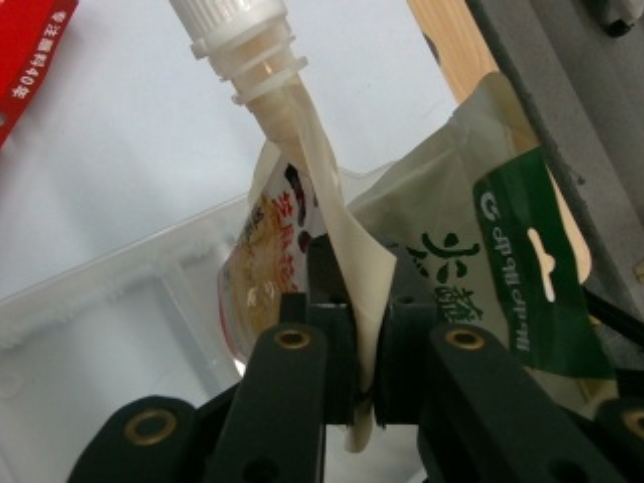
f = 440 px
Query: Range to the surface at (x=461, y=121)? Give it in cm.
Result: 17.0 centimeters
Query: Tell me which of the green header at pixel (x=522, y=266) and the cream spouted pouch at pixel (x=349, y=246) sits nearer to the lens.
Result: the cream spouted pouch
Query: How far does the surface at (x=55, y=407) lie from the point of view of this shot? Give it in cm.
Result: 21.2 centimeters
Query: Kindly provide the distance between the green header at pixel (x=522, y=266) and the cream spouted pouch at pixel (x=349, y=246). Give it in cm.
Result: 9.7 centimeters
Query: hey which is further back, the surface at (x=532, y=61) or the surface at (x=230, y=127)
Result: the surface at (x=532, y=61)
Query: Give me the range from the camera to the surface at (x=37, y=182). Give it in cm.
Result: 22.6 centimeters
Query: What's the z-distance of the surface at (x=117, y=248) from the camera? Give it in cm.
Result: 23.6 centimeters
